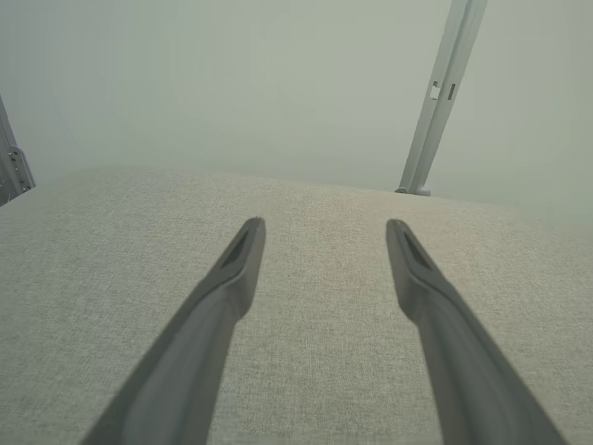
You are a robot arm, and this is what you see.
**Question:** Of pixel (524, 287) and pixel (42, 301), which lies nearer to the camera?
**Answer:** Pixel (42, 301)

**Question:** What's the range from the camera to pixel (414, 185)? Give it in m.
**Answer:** Around 0.774 metres

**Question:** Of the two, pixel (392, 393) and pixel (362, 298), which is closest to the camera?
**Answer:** Pixel (392, 393)

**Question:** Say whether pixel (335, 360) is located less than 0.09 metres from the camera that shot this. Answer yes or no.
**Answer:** No

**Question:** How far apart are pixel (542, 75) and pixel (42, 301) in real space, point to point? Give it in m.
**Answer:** Around 0.922 metres

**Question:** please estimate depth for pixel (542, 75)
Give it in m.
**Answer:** Around 0.612 metres

